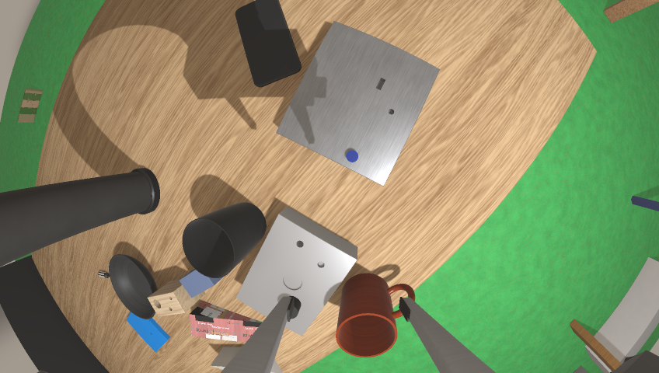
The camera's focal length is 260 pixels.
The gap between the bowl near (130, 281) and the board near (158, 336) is 1.0 inches.
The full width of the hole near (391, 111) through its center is 0.3 inches.
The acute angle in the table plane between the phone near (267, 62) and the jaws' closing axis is 70 deg.
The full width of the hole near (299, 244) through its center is 0.4 inches.
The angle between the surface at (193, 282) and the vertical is 90 deg.
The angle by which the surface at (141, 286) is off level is 2 deg.
